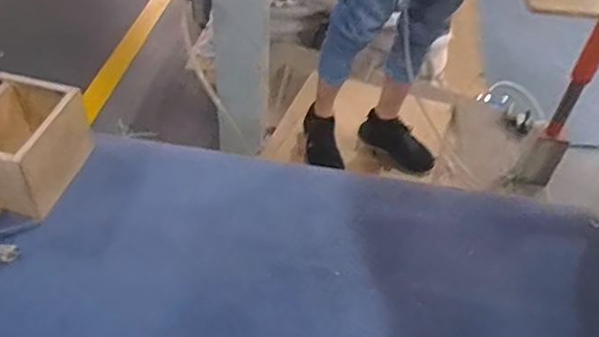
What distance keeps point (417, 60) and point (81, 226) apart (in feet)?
3.266

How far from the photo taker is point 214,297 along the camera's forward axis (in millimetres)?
876

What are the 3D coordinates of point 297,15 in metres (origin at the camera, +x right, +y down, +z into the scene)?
(-0.008, -0.588, 2.216)

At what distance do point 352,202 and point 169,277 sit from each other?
352 millimetres

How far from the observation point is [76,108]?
3.219ft

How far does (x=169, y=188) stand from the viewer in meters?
1.010

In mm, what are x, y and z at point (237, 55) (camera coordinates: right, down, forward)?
(-166, -302, 1535)

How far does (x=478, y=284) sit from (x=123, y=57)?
2.120 metres

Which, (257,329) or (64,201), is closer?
(257,329)

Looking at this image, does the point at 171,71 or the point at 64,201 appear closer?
the point at 64,201

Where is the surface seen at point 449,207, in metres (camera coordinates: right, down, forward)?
(0.273, 0.071, 1.050)

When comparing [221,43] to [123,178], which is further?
[221,43]

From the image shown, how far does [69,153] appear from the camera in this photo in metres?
0.991

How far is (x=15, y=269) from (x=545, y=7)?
38.28 inches

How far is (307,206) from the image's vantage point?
1021 millimetres

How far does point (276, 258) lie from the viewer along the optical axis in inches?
37.27

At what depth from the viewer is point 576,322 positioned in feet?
2.902

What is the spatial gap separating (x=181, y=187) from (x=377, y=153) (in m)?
0.908

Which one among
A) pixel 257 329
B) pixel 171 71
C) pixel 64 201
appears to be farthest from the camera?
pixel 171 71

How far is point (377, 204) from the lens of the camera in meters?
1.039

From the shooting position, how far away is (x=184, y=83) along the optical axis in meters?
2.313

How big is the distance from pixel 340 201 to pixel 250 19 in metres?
0.657

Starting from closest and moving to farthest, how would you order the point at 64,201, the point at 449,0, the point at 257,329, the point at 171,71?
1. the point at 257,329
2. the point at 64,201
3. the point at 449,0
4. the point at 171,71
